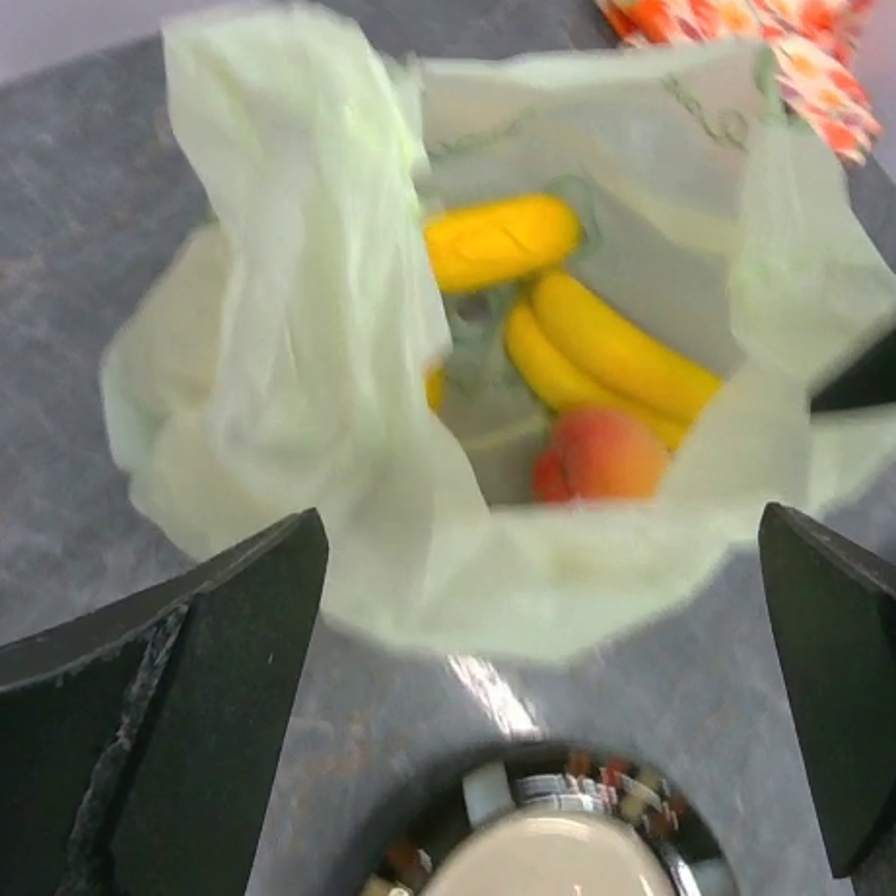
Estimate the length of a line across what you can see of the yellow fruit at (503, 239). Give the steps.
Physical size ≈ 4.5 cm
Edge pixels: (493, 202), (515, 279)
Apparent size = √((515 - 493)² + (279 - 202)²) = 80 px
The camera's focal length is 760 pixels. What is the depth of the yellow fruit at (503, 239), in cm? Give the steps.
Depth = focal length × physical size / apparent size = 760 × 4.5 / 80 = 42.8 cm
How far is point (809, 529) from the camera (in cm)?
12.8
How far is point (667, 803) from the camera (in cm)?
41.3
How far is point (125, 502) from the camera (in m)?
0.377
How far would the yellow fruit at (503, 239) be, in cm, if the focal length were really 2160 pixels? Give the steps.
Depth = focal length × physical size / apparent size = 2160 × 4.5 / 80 = 121.5 cm
